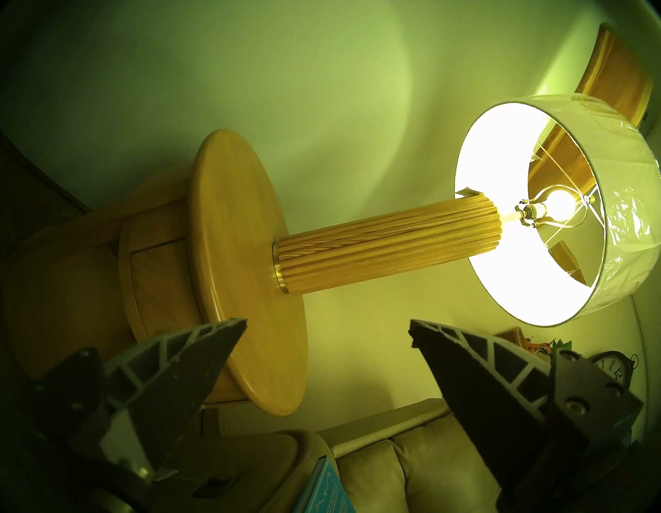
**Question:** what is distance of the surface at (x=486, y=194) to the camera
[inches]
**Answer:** Depth: 18.0 inches.

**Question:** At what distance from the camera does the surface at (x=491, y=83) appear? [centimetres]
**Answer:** Looks like 55.4 centimetres.

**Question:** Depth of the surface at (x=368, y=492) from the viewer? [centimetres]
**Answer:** 50.7 centimetres.

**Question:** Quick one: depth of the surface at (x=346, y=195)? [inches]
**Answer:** The surface at (x=346, y=195) sits about 35.5 inches away.

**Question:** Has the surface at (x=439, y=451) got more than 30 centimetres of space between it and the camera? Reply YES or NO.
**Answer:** YES

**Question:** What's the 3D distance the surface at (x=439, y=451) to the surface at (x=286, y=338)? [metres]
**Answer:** It's about 0.551 metres.

